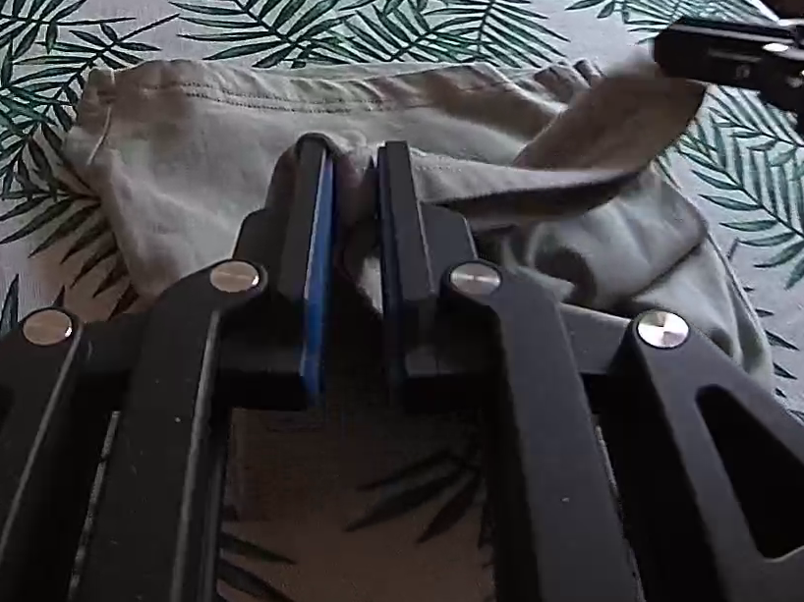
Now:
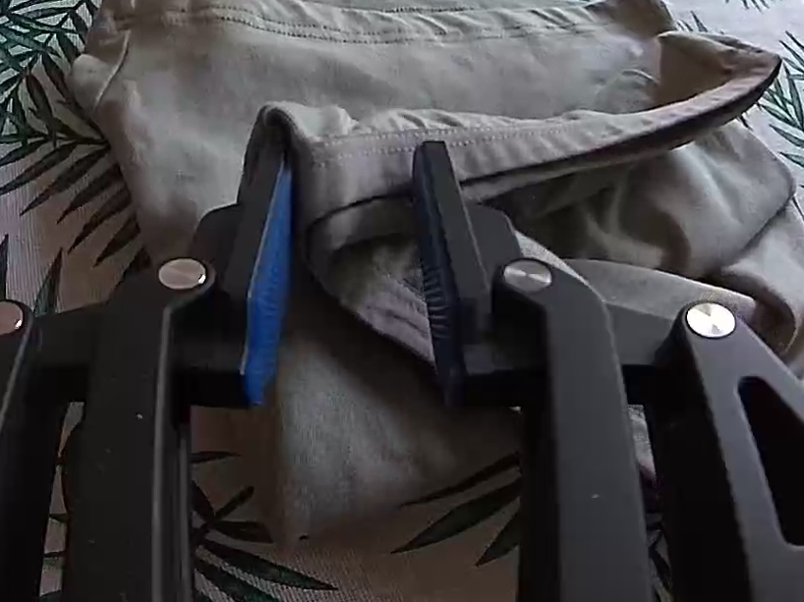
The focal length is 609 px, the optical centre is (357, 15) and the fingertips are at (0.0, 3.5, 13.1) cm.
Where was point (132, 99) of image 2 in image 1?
[115, 163]
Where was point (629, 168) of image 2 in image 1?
[546, 211]
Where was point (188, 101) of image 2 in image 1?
[161, 164]
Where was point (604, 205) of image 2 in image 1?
[523, 243]
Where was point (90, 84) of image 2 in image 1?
[81, 152]
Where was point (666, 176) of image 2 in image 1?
[578, 218]
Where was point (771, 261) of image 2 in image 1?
[682, 292]
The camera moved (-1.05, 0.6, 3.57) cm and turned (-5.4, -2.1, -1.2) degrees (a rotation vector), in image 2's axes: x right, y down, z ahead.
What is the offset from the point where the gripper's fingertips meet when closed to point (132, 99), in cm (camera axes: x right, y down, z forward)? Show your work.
In image 1: (115, 163)
Lens distortion: too large to triangulate
Estimated depth ≈ 16.1 cm
Right of the camera ≈ -6.3 cm
Down from the camera ≈ 2.4 cm
Offset = (right, down, depth) - fingertips = (-6.3, 2.4, 16.1) - (0.0, 3.5, 13.1) = (-6.3, -1.1, 3.0) cm
Between the fingers? no
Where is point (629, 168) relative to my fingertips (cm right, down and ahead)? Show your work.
In image 1: (546, 211)
Lens distortion: too large to triangulate
Estimated depth ≈ 16.3 cm
Right of the camera ≈ 8.0 cm
Down from the camera ≈ 4.5 cm
Offset = (right, down, depth) - fingertips = (8.0, 4.5, 16.3) - (0.0, 3.5, 13.1) = (8.0, 1.0, 3.2) cm
Between the fingers? no
